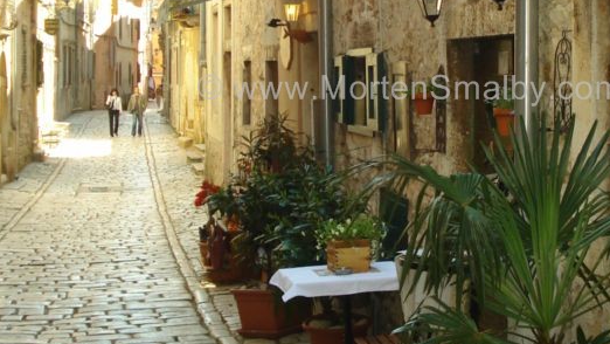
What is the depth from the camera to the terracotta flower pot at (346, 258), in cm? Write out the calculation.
Edges: (326, 256), (372, 256)
True size across the line of sight ~ 29.0 cm
Size in the image = 372 - 326 = 46 px
Focal length ~ 1200 px
Distance = focal length * true size / size in the image = 1200 * 29.0 / 46 = 756.5 cm
